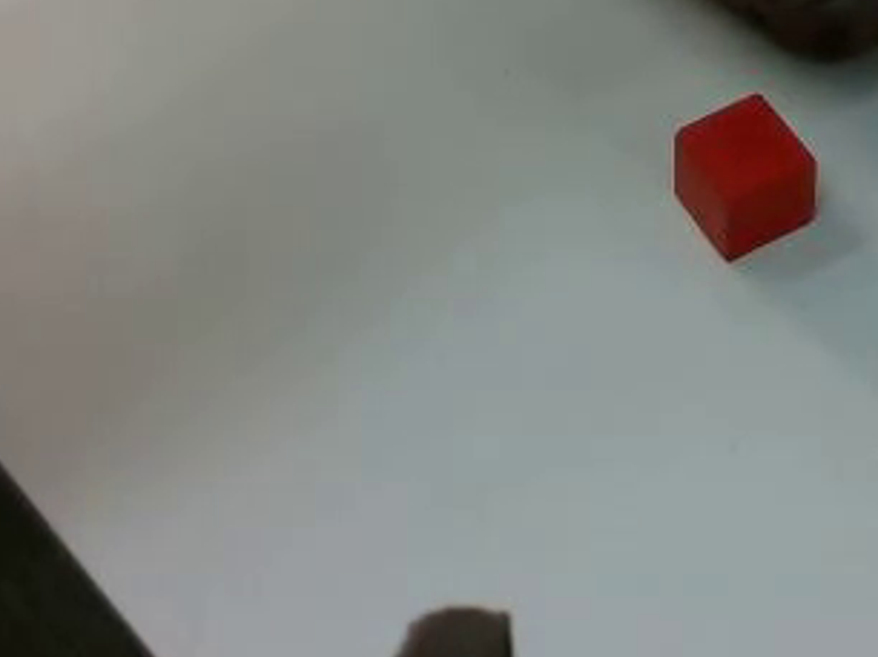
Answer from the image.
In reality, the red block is 1.5 inches wide.
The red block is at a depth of 18.5 inches.
